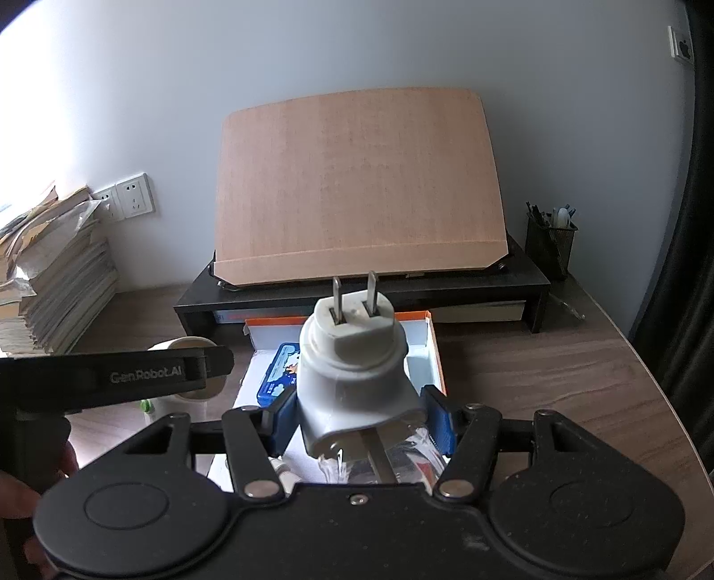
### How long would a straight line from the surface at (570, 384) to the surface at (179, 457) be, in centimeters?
38.6 centimeters.

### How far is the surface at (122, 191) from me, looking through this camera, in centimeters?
51.5 centimeters.

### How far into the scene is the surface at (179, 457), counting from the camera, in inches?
2.6 inches.

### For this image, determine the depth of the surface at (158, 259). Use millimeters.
605 millimeters.

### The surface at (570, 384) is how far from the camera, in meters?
0.322 meters.

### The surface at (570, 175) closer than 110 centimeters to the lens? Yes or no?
Yes.

